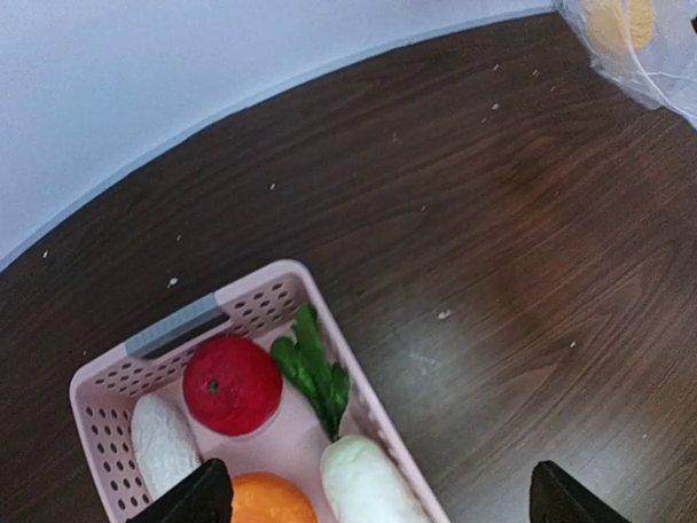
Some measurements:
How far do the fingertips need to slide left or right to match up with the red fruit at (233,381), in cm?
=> Left by 9.8 cm.
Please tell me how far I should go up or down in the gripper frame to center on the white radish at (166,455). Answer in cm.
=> Down by 12.5 cm.
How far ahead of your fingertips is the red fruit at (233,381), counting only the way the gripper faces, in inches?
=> Approximately 5.1 in.
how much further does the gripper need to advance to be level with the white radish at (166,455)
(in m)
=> Approximately 0.101 m.
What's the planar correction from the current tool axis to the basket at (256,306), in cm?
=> Left by 9.0 cm; down by 3.8 cm.
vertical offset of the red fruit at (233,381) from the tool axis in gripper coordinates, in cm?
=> Down by 7.0 cm.
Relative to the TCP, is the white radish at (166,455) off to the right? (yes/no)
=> No.
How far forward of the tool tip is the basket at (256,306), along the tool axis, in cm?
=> Approximately 17.7 cm.
